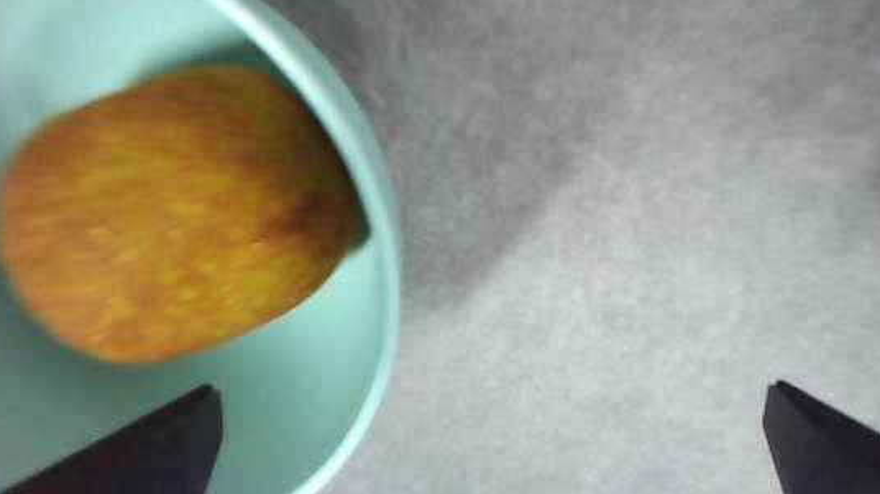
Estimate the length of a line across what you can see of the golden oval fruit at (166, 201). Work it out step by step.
Actual span ≈ 5.3 cm
Edges: (120, 91), (226, 342)
Apparent span = √((226 − 120)² + (342 − 91)²) = 272 px
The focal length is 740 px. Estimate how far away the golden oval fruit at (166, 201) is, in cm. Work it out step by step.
Distance = focal length × actual span / apparent span = 740 × 5.3 / 272 = 14.4 cm
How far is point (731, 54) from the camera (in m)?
0.158
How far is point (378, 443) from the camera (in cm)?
20.4
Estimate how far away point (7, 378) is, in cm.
16.2
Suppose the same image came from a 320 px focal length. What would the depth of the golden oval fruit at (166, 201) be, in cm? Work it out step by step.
Distance = focal length × actual span / apparent span = 320 × 5.3 / 272 = 6.2 cm
